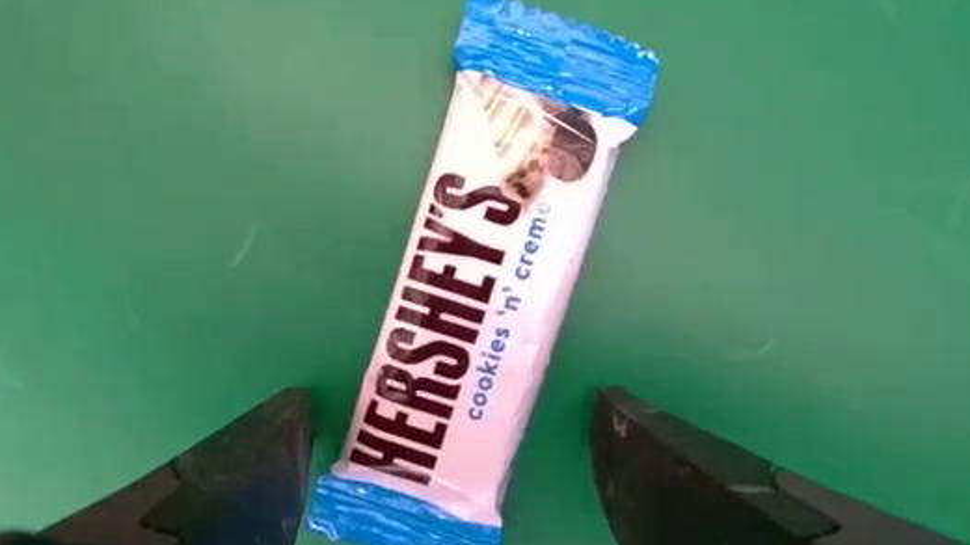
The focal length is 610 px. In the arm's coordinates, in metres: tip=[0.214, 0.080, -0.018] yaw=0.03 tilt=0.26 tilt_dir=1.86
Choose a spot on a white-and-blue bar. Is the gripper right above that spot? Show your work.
White-and-blue bar: pixel (485, 278)
Going straight down, the gripper lands at: (455, 416)
Error right in the picture ≈ 0.005 m
Error up in the picture ≈ 0.026 m
Picture right, in the arm's axes = (cos(yaw), sin(yaw)) = (cos(0.03), sin(0.03)) = (1.000, 0.030)
Picture up, in the arm's axes = (-sin(yaw), cos(yaw)) = (-0.030, 1.000)
Move = error right × picture right + error up × picture up = 0.005 × (1.000, 0.030) + 0.026 × (-0.030, 1.000) = (0.004, 0.026) m
New position = tip + move = (0.214, 0.080) + (0.004, 0.026) = (0.218, 0.106) m
Length of the move = √(0.004² + 0.026²) = 0.026 m
Lined up (within 0.02 m)? 0.026 ≥ 0.02, so no
